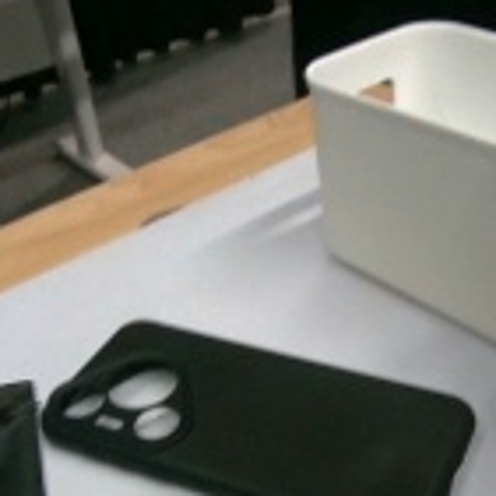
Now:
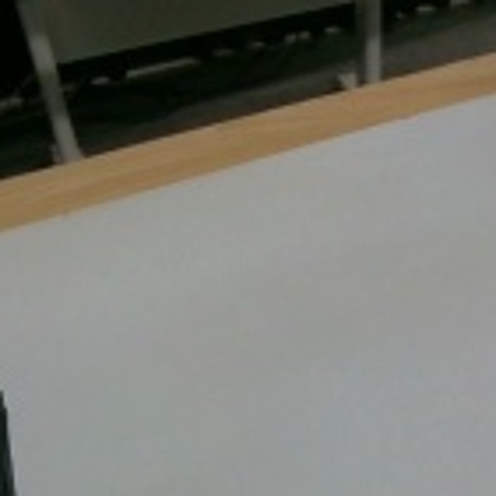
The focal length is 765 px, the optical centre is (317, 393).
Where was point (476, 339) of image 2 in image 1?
out of view
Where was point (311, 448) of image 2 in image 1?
out of view
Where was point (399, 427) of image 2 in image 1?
out of view
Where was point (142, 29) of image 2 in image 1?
out of view
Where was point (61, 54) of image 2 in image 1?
out of view
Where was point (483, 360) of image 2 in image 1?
out of view
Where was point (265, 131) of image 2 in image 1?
out of view
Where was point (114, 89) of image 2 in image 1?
out of view
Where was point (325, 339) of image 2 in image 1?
out of view
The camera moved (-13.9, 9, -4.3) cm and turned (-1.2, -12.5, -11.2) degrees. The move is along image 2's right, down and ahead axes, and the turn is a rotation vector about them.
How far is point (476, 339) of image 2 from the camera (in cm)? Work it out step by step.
Same point in image 1: out of view, so can't triangulate
Depth by eye ≈ 29.3 cm
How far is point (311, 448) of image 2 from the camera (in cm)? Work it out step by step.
Same point in image 1: out of view, so can't triangulate
Depth by eye ≈ 25.5 cm
